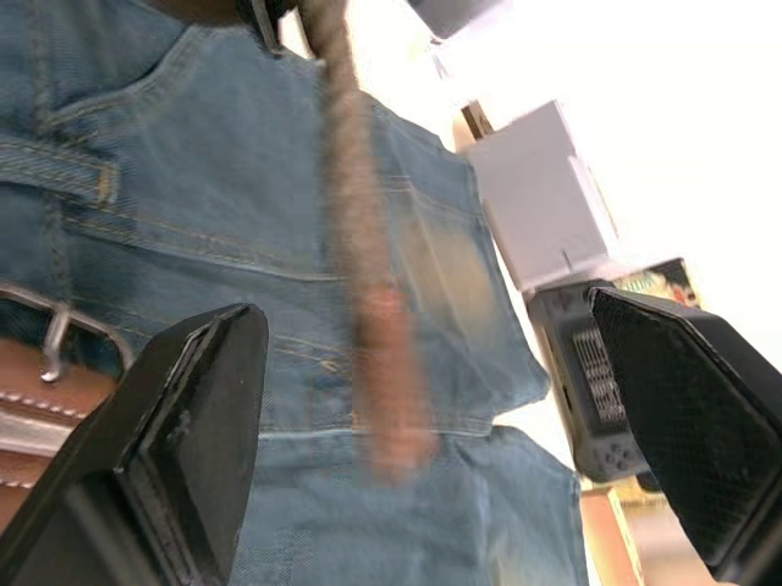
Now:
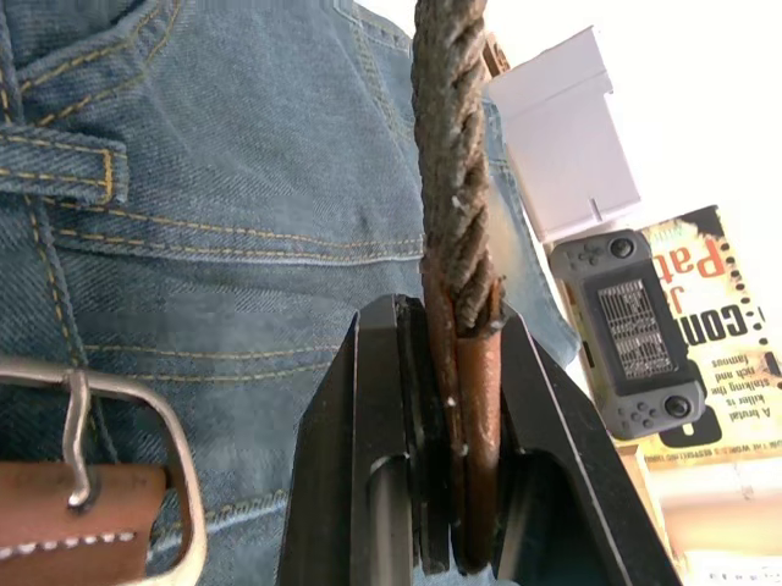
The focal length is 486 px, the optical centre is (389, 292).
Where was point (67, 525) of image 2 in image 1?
[41, 391]
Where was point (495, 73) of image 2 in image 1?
[478, 138]
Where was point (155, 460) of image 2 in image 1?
[112, 374]
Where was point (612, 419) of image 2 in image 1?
[588, 461]
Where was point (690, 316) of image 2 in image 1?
hidden
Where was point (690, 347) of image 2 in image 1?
hidden
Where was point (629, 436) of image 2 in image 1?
[605, 478]
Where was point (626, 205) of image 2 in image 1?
[593, 256]
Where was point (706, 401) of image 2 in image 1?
hidden
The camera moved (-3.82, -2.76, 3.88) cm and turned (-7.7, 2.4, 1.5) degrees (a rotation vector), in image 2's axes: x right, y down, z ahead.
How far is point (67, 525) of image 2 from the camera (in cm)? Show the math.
In image 1: (41, 391)
Lens distortion: small
With the camera's turn undone = (41, 391) rotated by (7.7, -2.4, -1.5) degrees = (18, 336)
Disparity in y = 336 - 525 = -189 px
Pixels from centre = 336 - 292 = 44 px
Depth = (focal length × move down - pixels from centre × move ahead) / disparity = (486 × (-2.76) - 44 × 3.88) / (-189) = (-1341.36 - 170.72) / (-189) = -1512.08 / (-189) = 8.0 cm
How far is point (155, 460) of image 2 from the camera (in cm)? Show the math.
In image 1: (112, 374)
Lens distortion: small
With the camera's turn undone = (112, 374) rotated by (7.7, -2.4, -1.5) degrees = (90, 317)
Disparity in y = 317 - 460 = -143 px
Pixels from centre = 317 - 292 = 25 px
Depth = (focal length × move down - pixels from centre × move ahead) / disparity = (486 × (-2.76) - 25 × 3.88) / (-143) = (-1341.36 - 97) / (-143) = -1438.36 / (-143) = 10.1 cm
